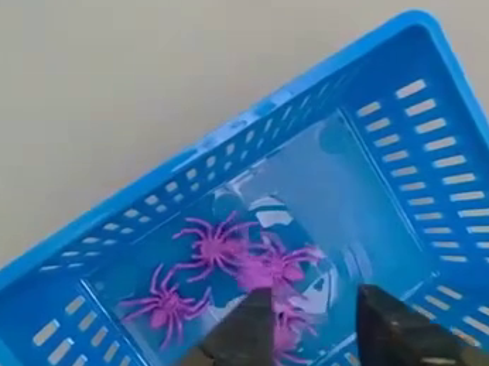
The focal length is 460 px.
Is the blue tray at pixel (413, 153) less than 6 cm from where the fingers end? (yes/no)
no
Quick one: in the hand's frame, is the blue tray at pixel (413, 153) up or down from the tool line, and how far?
up: 2.5 cm
